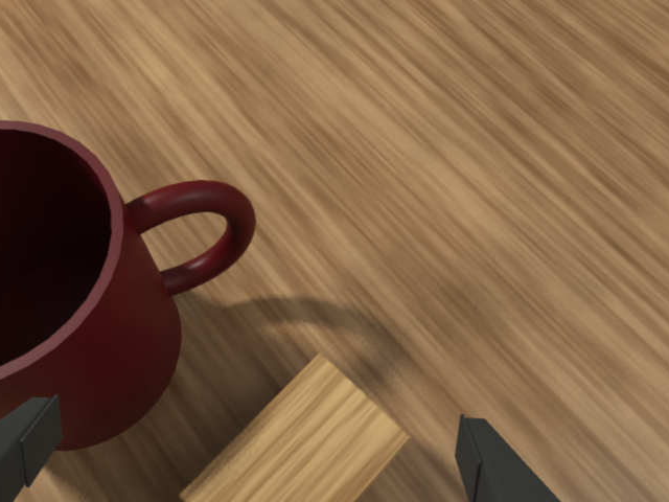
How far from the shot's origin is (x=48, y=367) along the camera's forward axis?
0.151m

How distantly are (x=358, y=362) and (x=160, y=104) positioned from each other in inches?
5.93

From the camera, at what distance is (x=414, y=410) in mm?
228

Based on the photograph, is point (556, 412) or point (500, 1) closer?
point (556, 412)

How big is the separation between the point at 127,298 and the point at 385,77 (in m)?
0.180

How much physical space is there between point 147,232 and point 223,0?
5.38 inches

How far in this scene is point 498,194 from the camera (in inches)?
10.66

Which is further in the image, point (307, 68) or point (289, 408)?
point (307, 68)

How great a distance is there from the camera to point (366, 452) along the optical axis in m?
0.178

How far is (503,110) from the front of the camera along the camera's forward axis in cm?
29.1

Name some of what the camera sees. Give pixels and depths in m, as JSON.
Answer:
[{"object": "mug", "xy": [22, 269], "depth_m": 0.237}, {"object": "block", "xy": [305, 446], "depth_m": 0.178}]

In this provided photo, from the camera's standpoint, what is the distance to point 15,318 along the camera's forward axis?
9.15 inches

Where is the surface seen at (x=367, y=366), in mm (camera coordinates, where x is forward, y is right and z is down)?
(234, 12, 44)

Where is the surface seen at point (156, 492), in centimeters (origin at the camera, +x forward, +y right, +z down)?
(21.1, -6.1, 8.3)

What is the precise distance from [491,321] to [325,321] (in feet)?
0.213

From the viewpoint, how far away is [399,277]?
251mm

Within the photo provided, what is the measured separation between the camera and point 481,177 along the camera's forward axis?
0.274 metres
